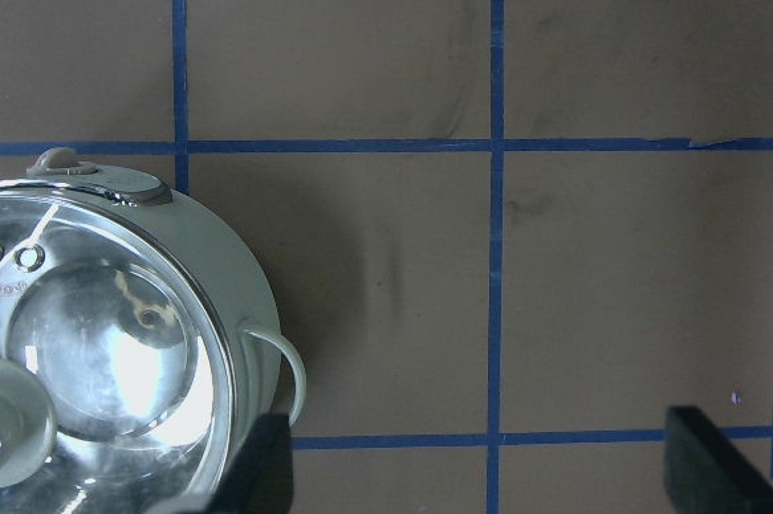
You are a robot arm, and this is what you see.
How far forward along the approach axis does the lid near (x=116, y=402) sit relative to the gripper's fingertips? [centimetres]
26.3 cm
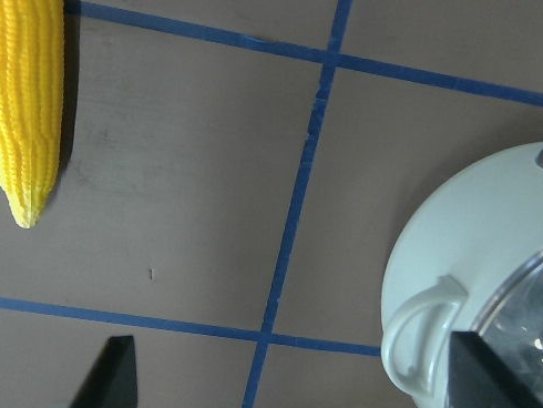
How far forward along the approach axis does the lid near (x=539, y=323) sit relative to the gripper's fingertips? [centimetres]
23.2 cm
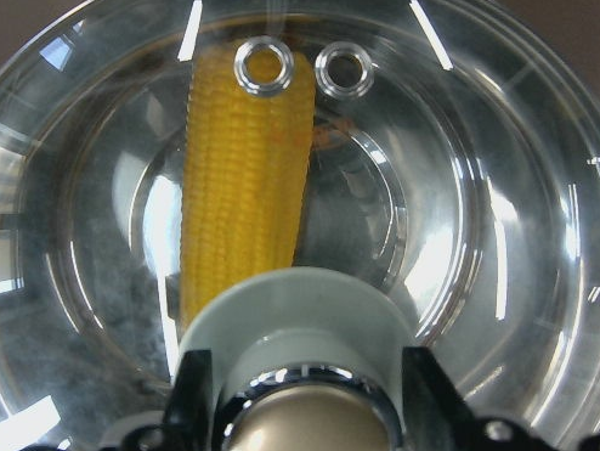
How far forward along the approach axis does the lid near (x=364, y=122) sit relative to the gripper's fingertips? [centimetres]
10.8 cm
